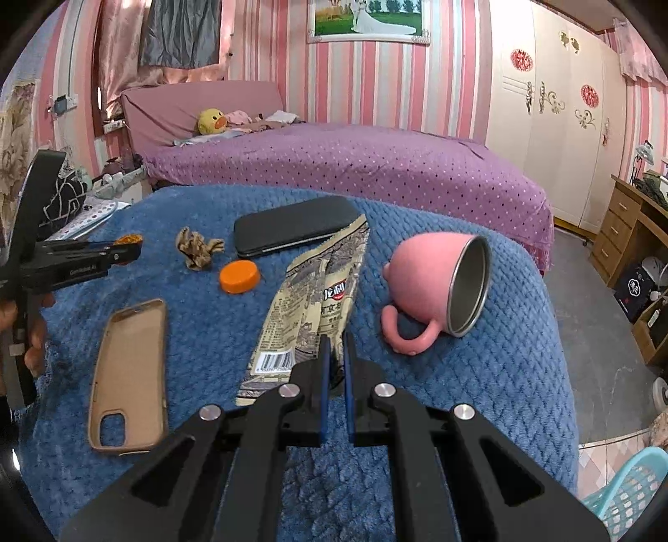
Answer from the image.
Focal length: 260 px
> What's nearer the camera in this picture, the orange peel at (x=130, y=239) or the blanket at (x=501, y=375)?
The blanket
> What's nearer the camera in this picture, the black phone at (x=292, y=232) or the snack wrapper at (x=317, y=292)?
The snack wrapper
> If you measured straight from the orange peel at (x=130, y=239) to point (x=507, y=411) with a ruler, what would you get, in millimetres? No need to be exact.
364 millimeters
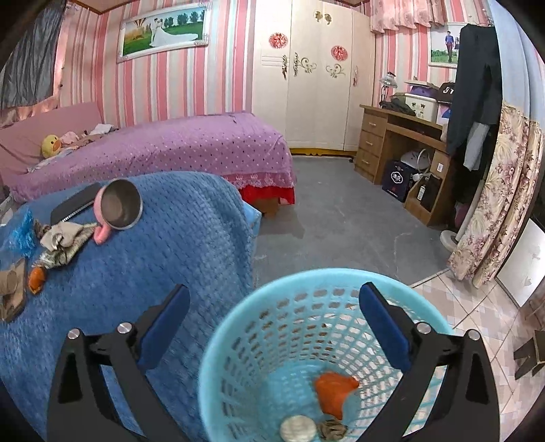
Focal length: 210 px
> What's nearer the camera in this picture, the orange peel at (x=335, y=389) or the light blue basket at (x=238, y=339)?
The light blue basket
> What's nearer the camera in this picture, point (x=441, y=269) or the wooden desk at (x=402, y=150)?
Point (x=441, y=269)
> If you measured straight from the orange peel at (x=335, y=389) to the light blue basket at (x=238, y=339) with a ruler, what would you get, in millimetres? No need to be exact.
207 millimeters
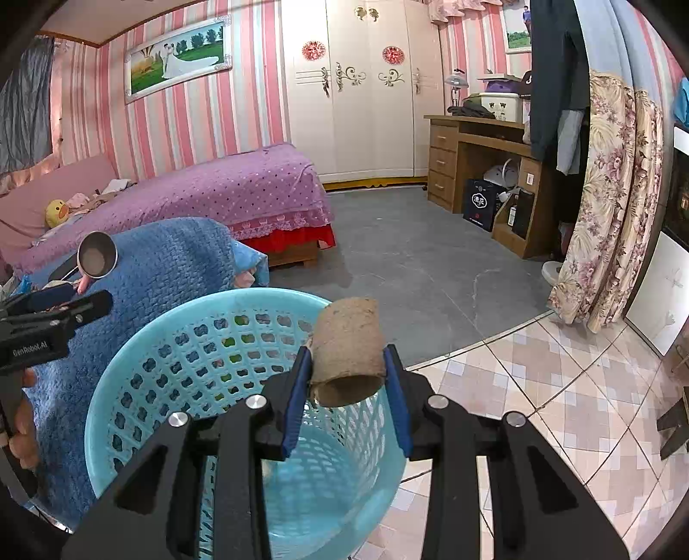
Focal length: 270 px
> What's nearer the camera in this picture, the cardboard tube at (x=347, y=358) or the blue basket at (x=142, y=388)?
The cardboard tube
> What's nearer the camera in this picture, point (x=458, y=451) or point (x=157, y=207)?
Point (x=458, y=451)
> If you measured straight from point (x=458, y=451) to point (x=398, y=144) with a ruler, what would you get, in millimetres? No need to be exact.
2696 millimeters
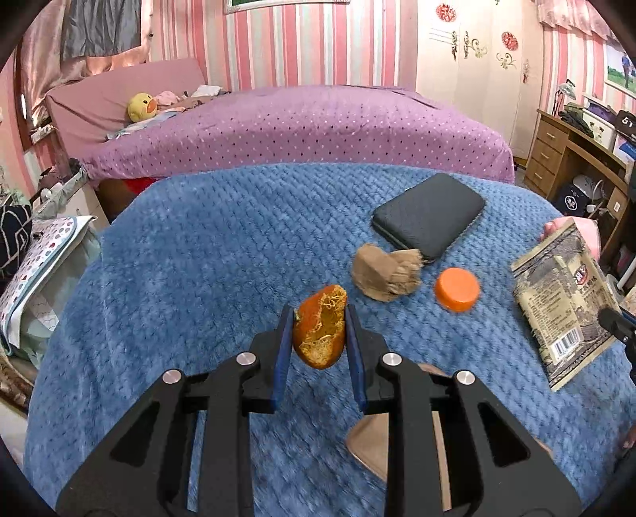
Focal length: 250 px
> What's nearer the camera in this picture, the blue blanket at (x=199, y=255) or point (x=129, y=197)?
The blue blanket at (x=199, y=255)
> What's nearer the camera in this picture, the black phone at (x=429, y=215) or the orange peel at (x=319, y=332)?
The orange peel
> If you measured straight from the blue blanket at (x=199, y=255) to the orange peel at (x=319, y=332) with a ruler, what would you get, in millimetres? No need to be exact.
163 millimeters
